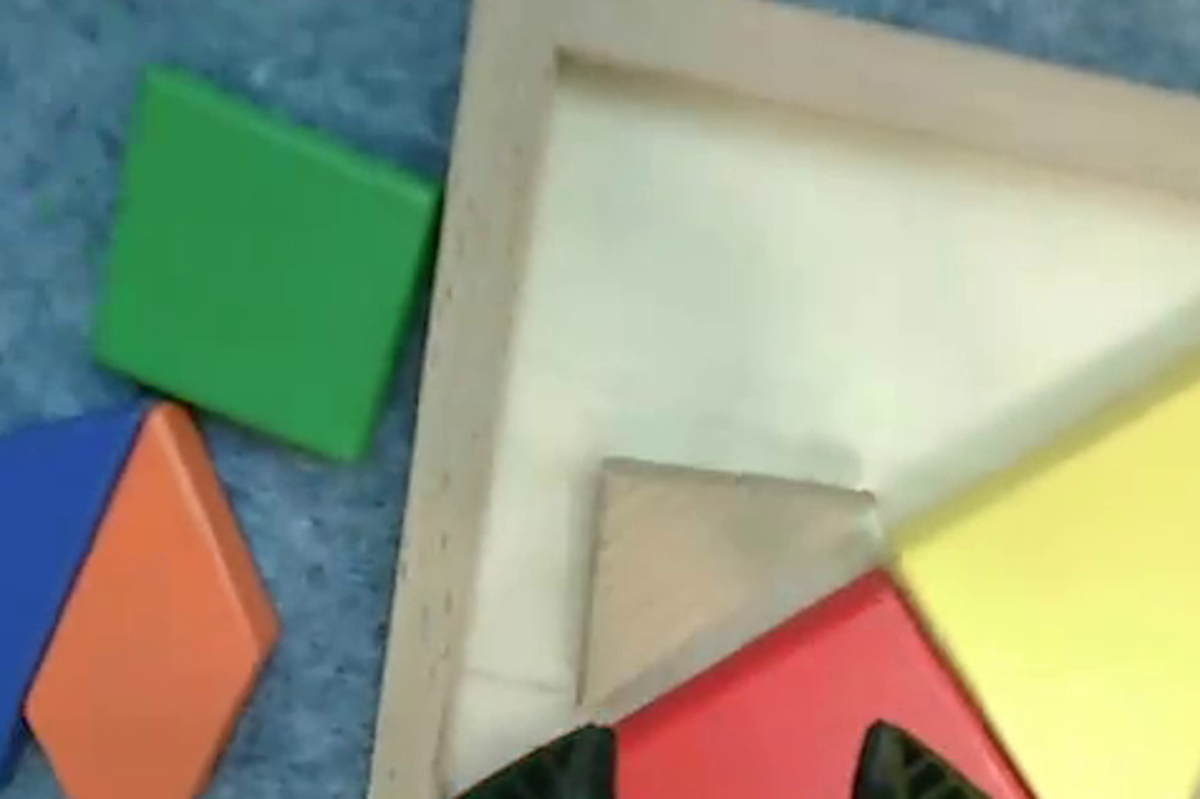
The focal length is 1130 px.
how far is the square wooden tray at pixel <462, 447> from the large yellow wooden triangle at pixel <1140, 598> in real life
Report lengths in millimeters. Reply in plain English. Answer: Between the large yellow wooden triangle at pixel <1140, 598> and the square wooden tray at pixel <462, 447>, the distance is 87 mm.
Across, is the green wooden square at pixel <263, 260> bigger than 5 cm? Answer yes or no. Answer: no
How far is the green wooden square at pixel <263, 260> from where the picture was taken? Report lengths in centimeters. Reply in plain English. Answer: From the viewpoint of this photo, the green wooden square at pixel <263, 260> is 13.3 cm away.
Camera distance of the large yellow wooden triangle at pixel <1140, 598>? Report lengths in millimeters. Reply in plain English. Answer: Along the camera's viewing axis, the large yellow wooden triangle at pixel <1140, 598> is 144 mm out.
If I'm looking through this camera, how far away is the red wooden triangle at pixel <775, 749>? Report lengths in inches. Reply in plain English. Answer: The estimated depth of the red wooden triangle at pixel <775, 749> from the camera is 6.0 in.
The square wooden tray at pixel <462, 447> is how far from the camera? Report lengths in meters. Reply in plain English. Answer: The estimated depth of the square wooden tray at pixel <462, 447> from the camera is 0.141 m.
